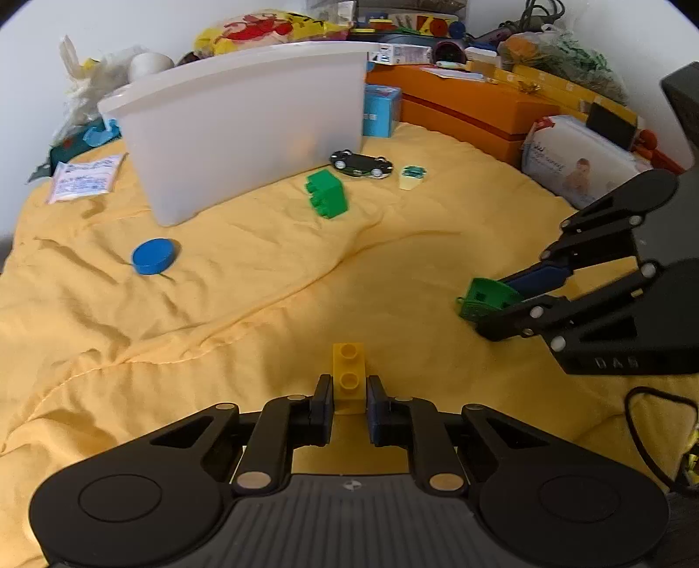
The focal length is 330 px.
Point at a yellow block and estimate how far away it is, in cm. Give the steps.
Location: (348, 355)
Edge pixels: (348, 343), (350, 414)
Size in pixels = √((350 − 348)² + (414 − 343)²) = 71 px
Actual size ≈ 3.2 cm
Distance from the camera = focal length × actual size ÷ size in pixels = 330 × 3.2 ÷ 71 = 14.9 cm
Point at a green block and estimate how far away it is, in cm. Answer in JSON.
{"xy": [486, 296], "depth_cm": 18.1}
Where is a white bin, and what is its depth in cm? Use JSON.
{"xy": [214, 129], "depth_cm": 22.7}
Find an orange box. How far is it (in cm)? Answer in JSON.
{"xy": [493, 117], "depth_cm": 32.1}
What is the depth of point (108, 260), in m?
0.225
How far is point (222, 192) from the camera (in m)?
0.274
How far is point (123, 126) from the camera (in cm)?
17.7
